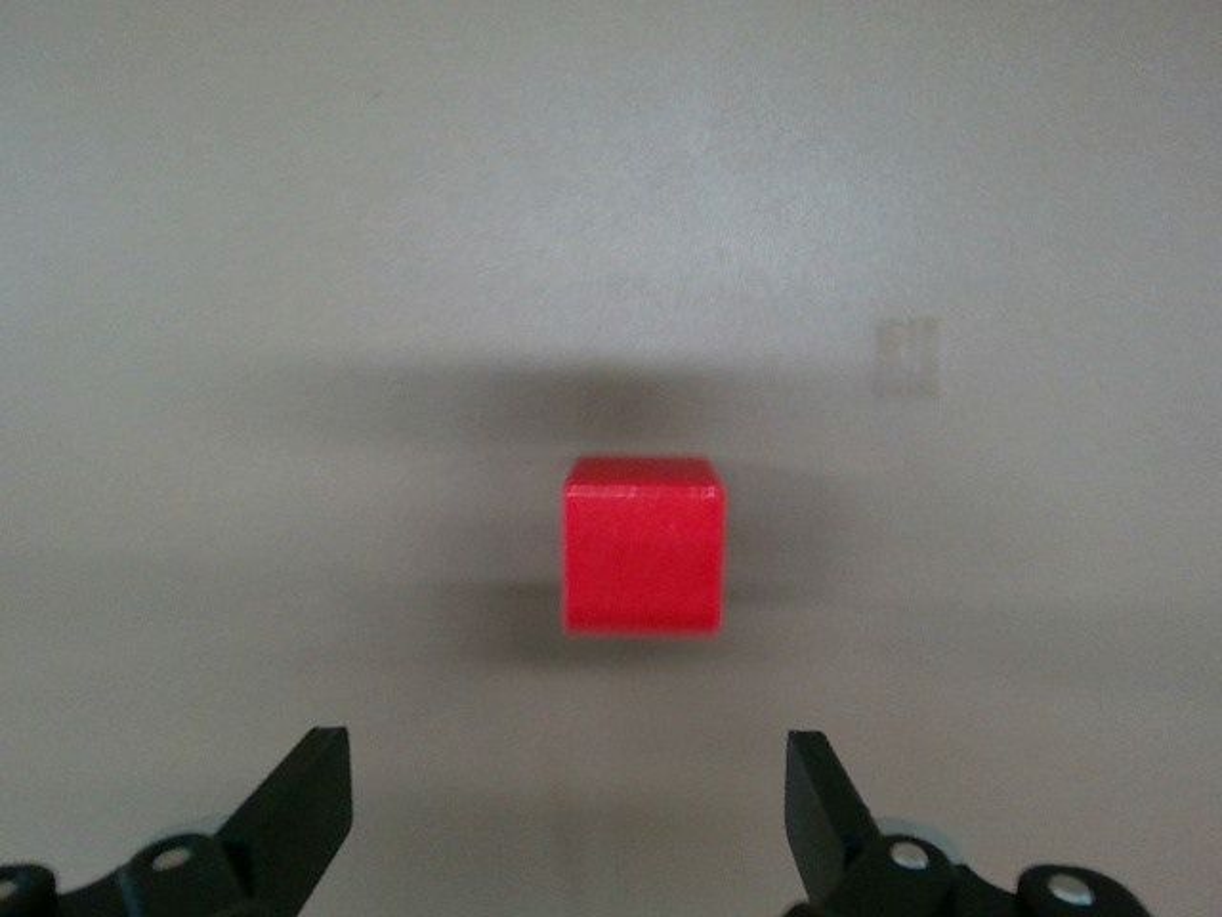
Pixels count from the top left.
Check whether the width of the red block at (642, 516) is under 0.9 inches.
no

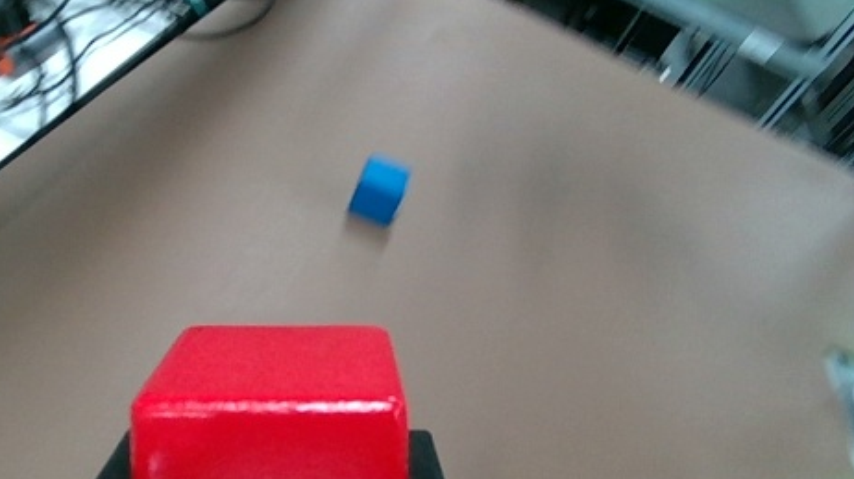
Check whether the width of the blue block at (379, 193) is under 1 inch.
no

